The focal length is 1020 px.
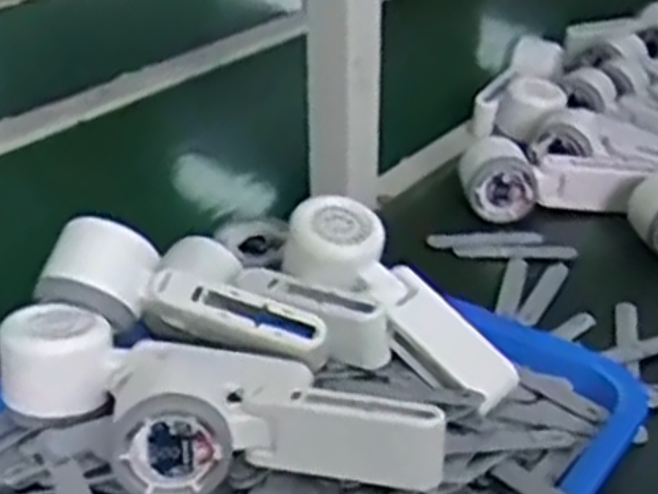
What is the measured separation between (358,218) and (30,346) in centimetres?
20.5

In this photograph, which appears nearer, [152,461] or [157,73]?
[152,461]

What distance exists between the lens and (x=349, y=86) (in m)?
0.784

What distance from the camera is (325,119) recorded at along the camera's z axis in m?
0.803

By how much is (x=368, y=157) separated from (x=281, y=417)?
15.06 inches

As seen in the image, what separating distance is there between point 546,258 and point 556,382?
19.8 centimetres

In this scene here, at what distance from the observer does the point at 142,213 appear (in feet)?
5.211

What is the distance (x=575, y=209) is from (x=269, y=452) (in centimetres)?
43.9

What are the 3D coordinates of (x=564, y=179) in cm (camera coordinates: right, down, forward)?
(19.8, -5.7, 85.1)

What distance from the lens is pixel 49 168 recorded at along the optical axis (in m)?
1.521

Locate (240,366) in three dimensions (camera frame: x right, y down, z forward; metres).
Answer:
(-0.047, 0.065, 0.552)

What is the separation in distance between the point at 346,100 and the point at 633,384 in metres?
0.317

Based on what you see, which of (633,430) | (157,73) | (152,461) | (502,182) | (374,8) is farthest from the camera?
(157,73)

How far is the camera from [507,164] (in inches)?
32.62

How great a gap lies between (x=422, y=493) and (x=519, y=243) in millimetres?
348

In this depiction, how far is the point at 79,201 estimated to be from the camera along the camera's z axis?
1.551 meters

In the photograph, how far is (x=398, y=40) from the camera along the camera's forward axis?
8.657ft

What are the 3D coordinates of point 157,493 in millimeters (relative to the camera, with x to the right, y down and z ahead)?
(-85, 122, 504)

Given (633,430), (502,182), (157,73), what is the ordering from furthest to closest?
(157,73) > (502,182) > (633,430)

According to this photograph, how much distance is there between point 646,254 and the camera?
2.712 feet

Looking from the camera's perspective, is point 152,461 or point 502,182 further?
point 502,182

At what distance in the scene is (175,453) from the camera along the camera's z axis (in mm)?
500

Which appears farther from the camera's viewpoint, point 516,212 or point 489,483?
point 516,212
